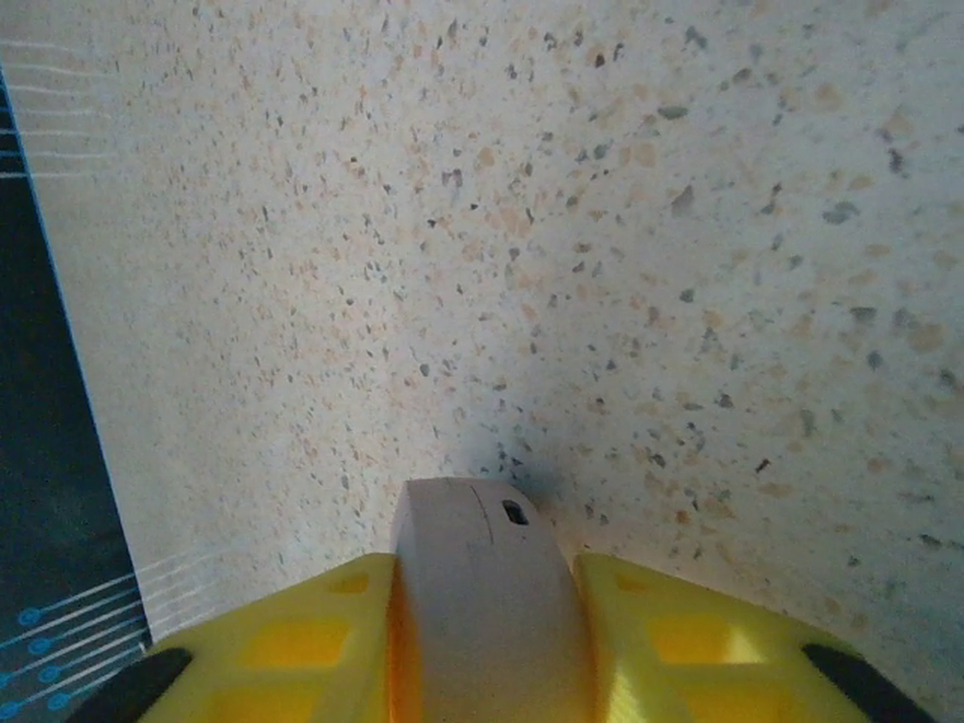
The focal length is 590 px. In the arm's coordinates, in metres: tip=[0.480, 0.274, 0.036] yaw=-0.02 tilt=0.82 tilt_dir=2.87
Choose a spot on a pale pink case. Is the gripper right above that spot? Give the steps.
Pale pink case: pixel (490, 603)
Going straight down, the gripper lands at: (586, 528)
Gap right in the picture ≈ 0.009 m (measured in the arm's xy plane; from this camera angle, the point appears left of the landing spot)
Gap up in the picture ≈ 0.007 m (measured in the arm's xy plane; from this camera angle, the point appears below the landing spot)
Picture right, in the arm's axes = (cos(yaw), sin(yaw)) = (cos(-0.02), sin(-0.02)) = (1.000, -0.020)
Picture up, in the arm's axes = (-sin(yaw), cos(yaw)) = (0.020, 1.000)
Move = gap right * picture right + gap up * picture up = 0.009 * (1.000, -0.020) + 0.007 * (0.020, 1.000) = (0.009, 0.007) m
New position = tip + move = (0.480, 0.274) + (0.009, 0.007) = (0.489, 0.281) m
Distance to move = sqrt(0.009^2 + 0.007^2) = 0.011 m
Lined up (within 0.02 m)? 0.011 < 0.02, so yes
